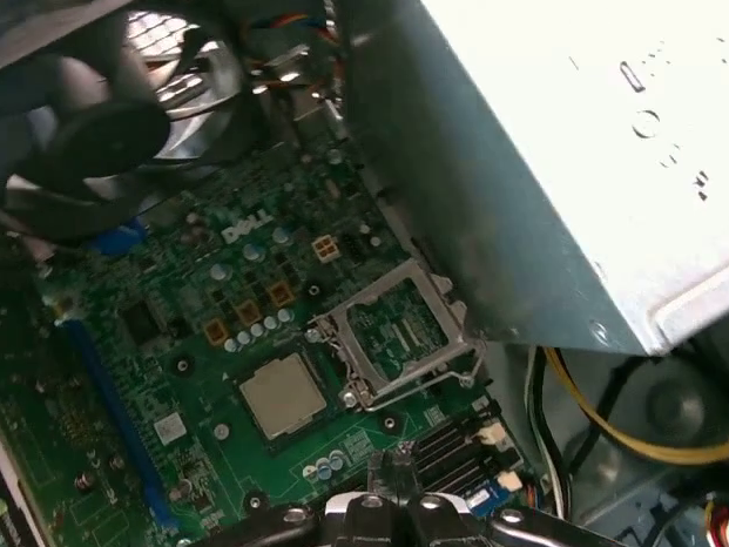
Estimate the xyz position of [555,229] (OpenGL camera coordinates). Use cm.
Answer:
(4.1, 0.9, -10.0)

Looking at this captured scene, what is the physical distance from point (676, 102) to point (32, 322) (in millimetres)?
240

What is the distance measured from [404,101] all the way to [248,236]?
4.73 inches

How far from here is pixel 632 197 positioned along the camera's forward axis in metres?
0.095

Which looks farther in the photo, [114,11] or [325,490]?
[325,490]

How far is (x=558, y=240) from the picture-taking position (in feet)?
0.332

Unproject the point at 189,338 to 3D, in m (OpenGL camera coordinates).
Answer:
(-0.087, -0.032, -0.231)

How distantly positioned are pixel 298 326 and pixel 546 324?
0.130 m

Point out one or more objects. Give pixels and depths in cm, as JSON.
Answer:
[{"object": "small flat silver-grey square cpu", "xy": [283, 392], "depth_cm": 22.1}, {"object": "grey metal power-supply box", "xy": [552, 167], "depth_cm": 9.7}]

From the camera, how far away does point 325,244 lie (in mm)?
232

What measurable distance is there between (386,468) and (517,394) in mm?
129

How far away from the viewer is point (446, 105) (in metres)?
0.119

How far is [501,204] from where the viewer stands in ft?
0.392

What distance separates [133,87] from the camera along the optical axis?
0.132 m

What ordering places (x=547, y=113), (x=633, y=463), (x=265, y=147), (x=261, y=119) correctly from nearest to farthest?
(x=547, y=113)
(x=261, y=119)
(x=265, y=147)
(x=633, y=463)

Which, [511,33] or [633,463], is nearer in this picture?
[511,33]

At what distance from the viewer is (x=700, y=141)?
97mm

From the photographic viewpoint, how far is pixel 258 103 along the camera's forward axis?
0.168 metres
